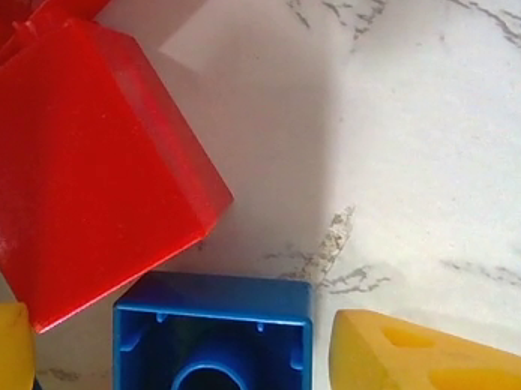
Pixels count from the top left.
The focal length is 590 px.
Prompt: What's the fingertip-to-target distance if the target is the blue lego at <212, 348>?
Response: 0.5 inches

